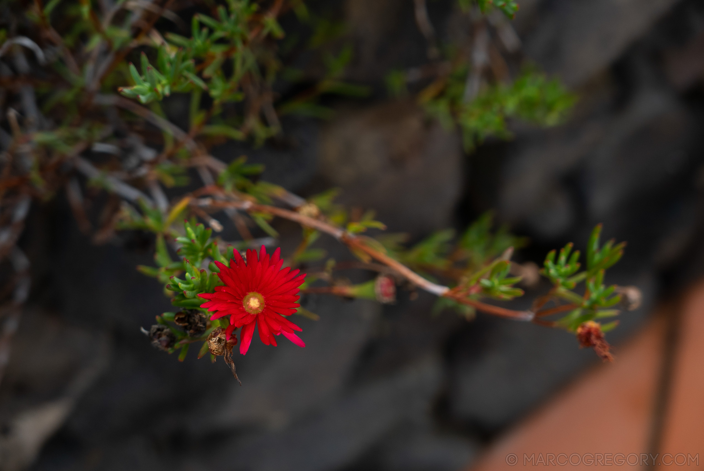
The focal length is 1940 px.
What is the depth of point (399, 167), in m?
1.321
